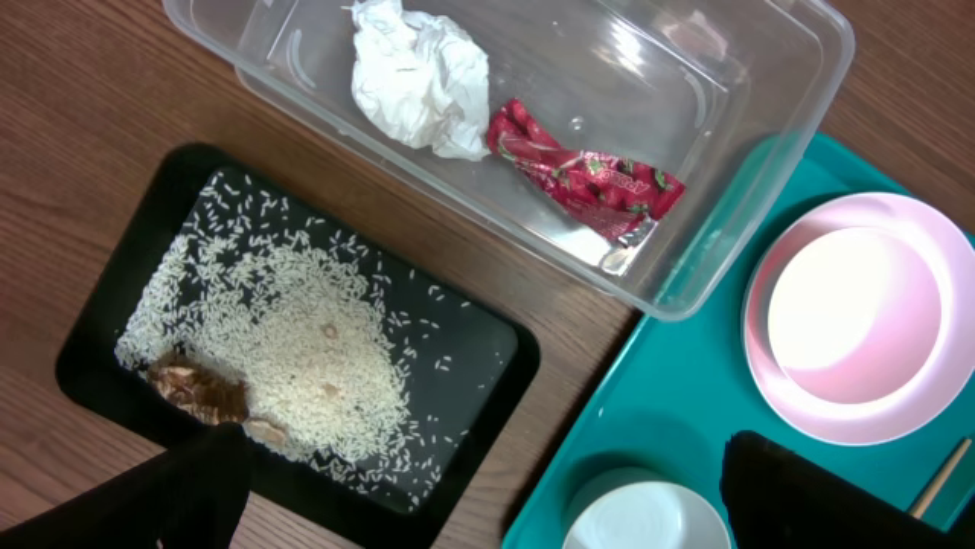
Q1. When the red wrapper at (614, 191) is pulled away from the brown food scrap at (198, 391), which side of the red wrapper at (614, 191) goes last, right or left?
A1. Left.

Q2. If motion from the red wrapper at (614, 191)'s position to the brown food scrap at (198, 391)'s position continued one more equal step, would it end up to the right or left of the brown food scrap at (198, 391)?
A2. Left.

